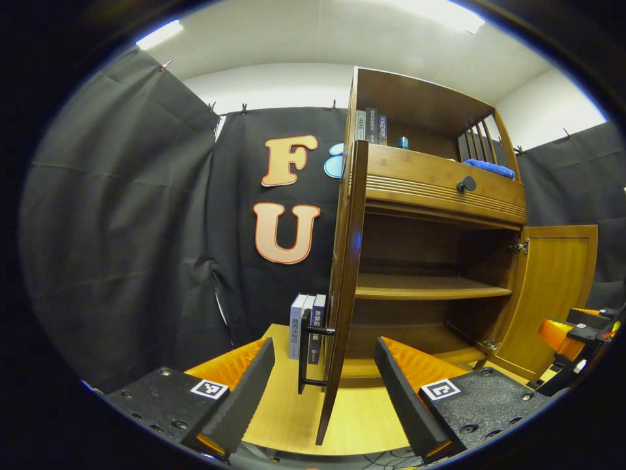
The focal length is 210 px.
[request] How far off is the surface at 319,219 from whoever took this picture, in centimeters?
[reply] Somewhere near 92.1 cm.
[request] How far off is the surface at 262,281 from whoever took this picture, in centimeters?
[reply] Somewhere near 97.0 cm.
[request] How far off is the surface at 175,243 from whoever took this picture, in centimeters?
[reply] Somewhere near 74.7 cm.
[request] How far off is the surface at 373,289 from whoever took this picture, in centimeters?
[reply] Somewhere near 45.4 cm.
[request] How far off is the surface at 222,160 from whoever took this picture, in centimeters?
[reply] Somewhere near 97.5 cm.
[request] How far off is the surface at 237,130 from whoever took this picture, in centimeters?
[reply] Somewhere near 98.6 cm.
